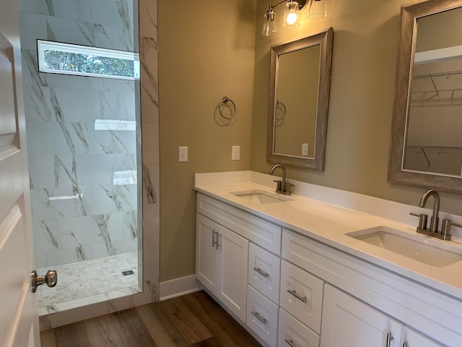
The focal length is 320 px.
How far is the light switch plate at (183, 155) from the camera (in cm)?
240.0
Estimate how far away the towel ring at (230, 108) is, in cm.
253.3
